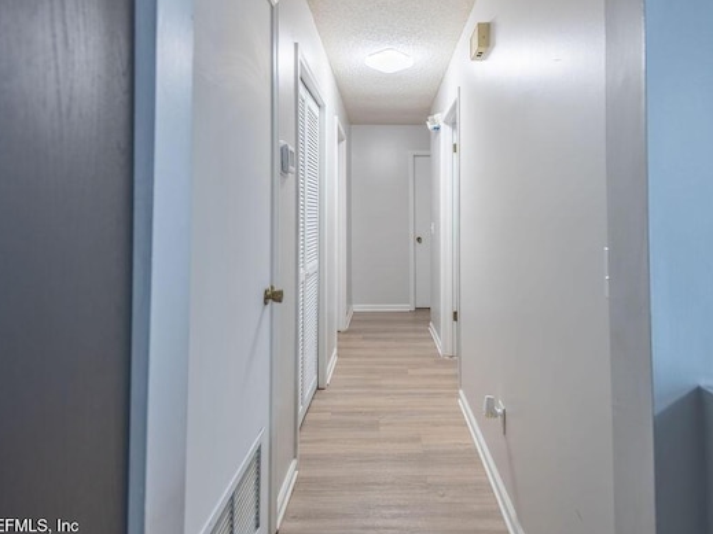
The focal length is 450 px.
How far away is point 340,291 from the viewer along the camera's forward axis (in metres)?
4.55

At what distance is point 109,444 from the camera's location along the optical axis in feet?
1.78

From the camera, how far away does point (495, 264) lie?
2.00m

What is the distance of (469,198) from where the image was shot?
265 cm

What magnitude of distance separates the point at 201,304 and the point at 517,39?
4.77 feet

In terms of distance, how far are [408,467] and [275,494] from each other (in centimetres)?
73

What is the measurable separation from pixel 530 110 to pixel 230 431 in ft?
4.40

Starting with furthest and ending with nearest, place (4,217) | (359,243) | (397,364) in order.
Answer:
(359,243)
(397,364)
(4,217)

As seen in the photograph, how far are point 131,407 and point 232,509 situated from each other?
0.88 meters

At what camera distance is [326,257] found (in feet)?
11.1

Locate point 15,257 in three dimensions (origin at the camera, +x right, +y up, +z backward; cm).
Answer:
(-31, 1, -42)

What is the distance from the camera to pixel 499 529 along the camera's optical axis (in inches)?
67.6

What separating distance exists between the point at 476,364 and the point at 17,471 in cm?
228

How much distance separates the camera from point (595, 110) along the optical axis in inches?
39.4

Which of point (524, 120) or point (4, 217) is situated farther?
point (524, 120)

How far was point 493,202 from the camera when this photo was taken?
203 cm

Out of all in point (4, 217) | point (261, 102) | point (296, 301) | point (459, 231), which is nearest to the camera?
point (4, 217)

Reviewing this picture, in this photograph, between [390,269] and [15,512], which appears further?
[390,269]

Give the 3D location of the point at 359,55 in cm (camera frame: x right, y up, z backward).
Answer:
(2, 157, -334)

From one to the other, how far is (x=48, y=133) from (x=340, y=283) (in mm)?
4101

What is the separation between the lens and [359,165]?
593cm

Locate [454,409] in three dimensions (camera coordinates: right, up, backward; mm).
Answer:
(612, -893, -2847)

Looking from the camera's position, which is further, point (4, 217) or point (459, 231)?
point (459, 231)
